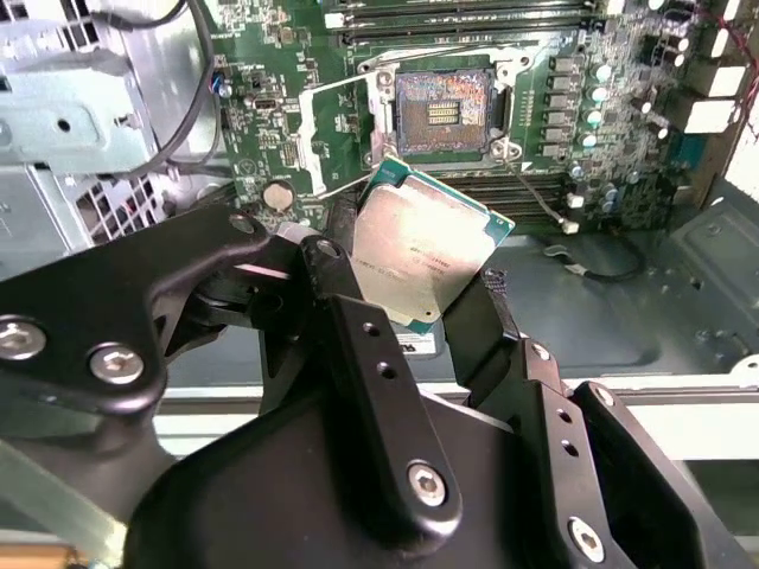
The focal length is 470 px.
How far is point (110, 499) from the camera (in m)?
0.056
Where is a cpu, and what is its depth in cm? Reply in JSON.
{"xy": [426, 254], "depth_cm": 14.5}
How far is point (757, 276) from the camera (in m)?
0.230
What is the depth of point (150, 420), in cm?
6.4
